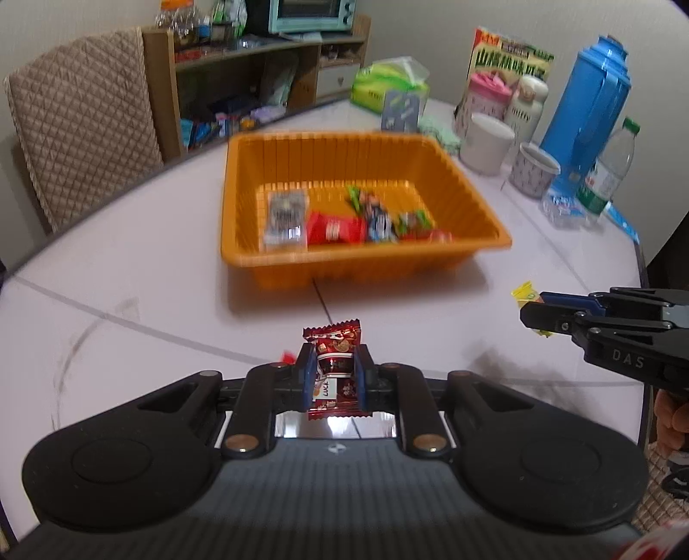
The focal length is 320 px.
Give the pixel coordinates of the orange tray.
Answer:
(240, 206)

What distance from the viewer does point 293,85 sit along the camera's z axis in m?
1.136

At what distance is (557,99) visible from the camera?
0.830 m

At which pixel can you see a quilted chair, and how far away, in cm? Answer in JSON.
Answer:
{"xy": [82, 121], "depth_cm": 61.8}

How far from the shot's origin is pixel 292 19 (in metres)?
0.892

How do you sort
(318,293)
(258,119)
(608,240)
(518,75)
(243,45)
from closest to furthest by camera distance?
(318,293)
(608,240)
(518,75)
(243,45)
(258,119)

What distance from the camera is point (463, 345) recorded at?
0.944 feet

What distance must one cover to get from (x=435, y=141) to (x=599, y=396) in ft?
1.297

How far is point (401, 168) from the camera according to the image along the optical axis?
1.406ft

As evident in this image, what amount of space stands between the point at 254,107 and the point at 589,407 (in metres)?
1.359

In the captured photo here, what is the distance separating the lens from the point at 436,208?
1.293ft

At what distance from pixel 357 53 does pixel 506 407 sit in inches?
59.00

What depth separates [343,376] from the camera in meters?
0.147

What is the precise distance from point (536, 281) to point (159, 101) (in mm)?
1003

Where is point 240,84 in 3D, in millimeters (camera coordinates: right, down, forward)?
(-418, -820, 1191)

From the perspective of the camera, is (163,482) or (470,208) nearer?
(163,482)

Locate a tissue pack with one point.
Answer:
(386, 84)

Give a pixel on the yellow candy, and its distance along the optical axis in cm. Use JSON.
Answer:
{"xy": [523, 293], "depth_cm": 21.3}

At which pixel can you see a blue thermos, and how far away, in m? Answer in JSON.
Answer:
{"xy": [586, 108], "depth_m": 0.392}

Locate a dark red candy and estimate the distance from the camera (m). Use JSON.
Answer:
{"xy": [335, 367], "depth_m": 0.150}

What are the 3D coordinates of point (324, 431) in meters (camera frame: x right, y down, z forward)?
(-0.009, 0.121, 0.224)

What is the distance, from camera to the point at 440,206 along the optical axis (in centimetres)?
38.8

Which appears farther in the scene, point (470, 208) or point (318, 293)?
point (470, 208)
